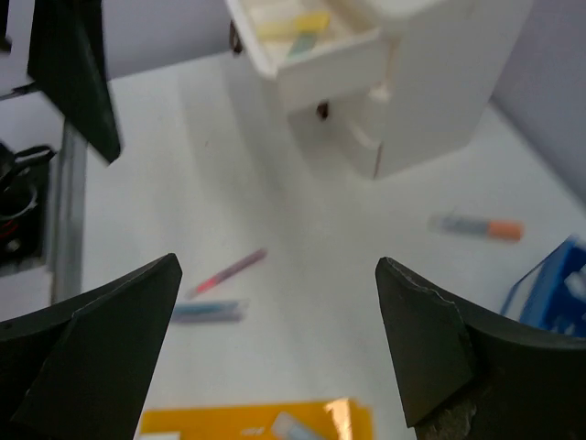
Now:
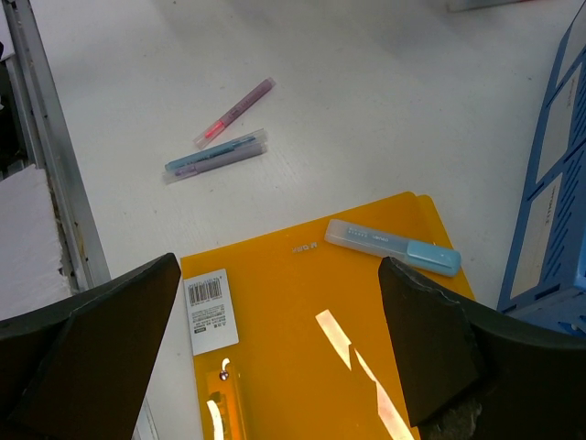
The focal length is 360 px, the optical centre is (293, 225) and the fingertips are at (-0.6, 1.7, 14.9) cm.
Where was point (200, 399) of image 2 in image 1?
out of view
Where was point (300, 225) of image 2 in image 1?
[255, 406]
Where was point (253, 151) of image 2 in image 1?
[234, 315]
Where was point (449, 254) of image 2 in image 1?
out of view
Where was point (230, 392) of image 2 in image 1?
out of view
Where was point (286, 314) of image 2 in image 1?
out of view
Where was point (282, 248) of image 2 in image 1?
[233, 426]
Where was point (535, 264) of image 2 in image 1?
out of view
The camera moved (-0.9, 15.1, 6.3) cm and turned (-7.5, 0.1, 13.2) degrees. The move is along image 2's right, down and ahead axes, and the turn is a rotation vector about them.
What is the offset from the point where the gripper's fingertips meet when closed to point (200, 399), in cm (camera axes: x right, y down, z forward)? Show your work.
In image 1: out of view, so can't triangulate
Depth by eye ≈ 29.8 cm
Right of the camera = (x − centre x) × depth / focal length = (200 − 293) × 29.8 / 360 = -7.7 cm
Down from the camera = (y − centre y) × depth / focal length = (399 − 225) × 29.8 / 360 = 14.4 cm
From the fingertips = (right, down, depth) − fingertips = (-7.7, 14.4, 29.8) − (-0.6, 1.7, 14.9) = (-7.1, 12.7, 14.9) cm
If I closed now, would that point be between the fingertips? no
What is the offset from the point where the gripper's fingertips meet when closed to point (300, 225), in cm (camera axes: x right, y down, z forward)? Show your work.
In image 1: (255, 406)
Lens distortion: small
Corrected for the turn = (255, 406) rotated by (7.5, -0.1, -13.2) degrees = (291, 354)
Shift in y = 354 − 225 = 129 px
Pixels from centre = 354 − 225 = 129 px
Depth = (focal length × move down − pixels from centre × move ahead) / shift = (360 × 15.1 − 129 × 6.3) / 129 = (5436 − 812.7) / 129 = 4623.3 / 129 = 35.8 cm
Right of the camera = (x − centre x) × depth / focal length = (300 − 293) × 35.8 / 360 = 0.7 cm
Down from the camera = (y − centre y) × depth / focal length = (225 − 225) × 35.8 / 360 = 0.0 cm
From the fingertips = (right, down, depth) − fingertips = (0.7, 0.0, 35.8) − (-0.6, 1.7, 14.9) = (1.3, -1.7, 20.9) cm
If I closed now, would that point be between the fingertips? no
